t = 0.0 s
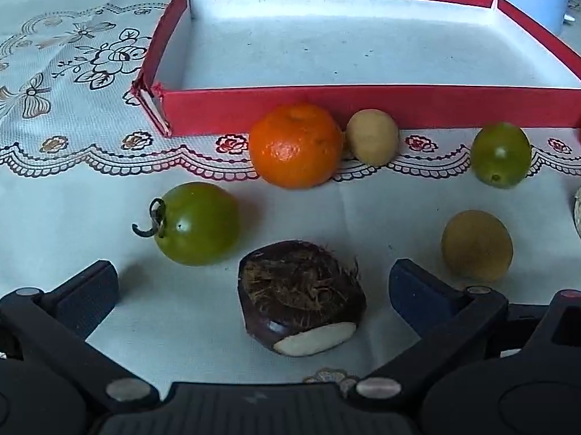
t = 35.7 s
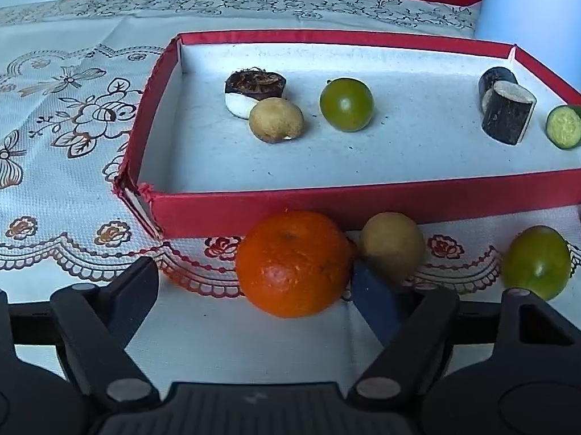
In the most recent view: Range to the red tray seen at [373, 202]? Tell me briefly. I'd estimate 18.0 cm.
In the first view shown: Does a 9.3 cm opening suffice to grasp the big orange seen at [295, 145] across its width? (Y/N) Y
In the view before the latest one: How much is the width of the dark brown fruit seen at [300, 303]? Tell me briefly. It measures about 3.9 cm.
